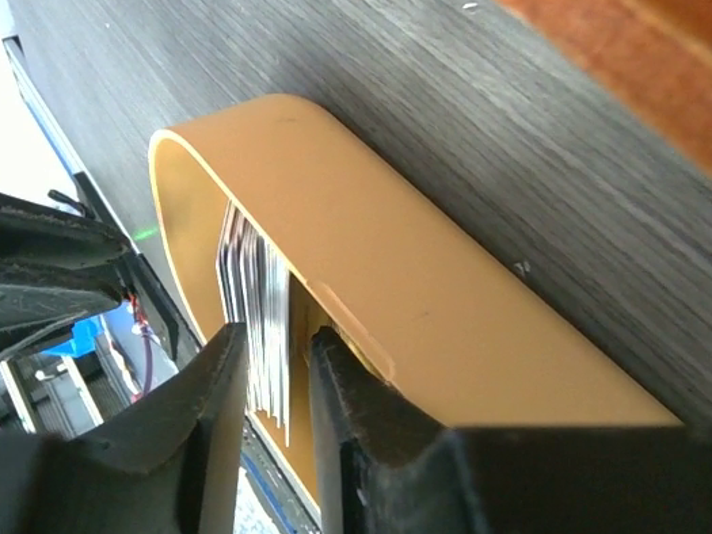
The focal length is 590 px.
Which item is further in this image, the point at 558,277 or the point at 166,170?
the point at 166,170

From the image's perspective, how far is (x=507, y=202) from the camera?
0.12 m

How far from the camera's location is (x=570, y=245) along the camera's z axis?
117 millimetres

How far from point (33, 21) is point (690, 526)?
528 millimetres

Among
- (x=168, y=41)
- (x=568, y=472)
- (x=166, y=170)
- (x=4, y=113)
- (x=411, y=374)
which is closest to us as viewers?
(x=568, y=472)

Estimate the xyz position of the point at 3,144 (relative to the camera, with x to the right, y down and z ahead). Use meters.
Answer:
(-0.452, -0.158, 0.701)

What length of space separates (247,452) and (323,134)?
354 mm

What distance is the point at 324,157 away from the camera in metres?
0.14

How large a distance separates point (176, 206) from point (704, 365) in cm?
14.6

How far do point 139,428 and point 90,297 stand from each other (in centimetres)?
11.3

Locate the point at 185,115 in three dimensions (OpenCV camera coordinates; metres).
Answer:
(-0.076, -0.067, 0.254)

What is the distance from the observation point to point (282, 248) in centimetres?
11.8

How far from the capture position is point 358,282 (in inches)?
4.51

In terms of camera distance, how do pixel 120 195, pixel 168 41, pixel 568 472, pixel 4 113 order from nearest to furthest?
1. pixel 568 472
2. pixel 168 41
3. pixel 120 195
4. pixel 4 113

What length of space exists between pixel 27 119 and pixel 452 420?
0.77m

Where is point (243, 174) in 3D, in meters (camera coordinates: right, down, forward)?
(-0.026, -0.021, 0.132)

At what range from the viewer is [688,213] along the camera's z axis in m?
0.10

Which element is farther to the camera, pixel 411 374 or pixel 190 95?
pixel 190 95

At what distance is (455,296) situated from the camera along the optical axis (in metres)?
0.12

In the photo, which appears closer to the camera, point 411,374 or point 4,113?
point 411,374

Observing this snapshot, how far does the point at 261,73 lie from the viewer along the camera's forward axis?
184mm

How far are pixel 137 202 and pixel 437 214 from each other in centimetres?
32.3

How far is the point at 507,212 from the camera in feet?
0.41
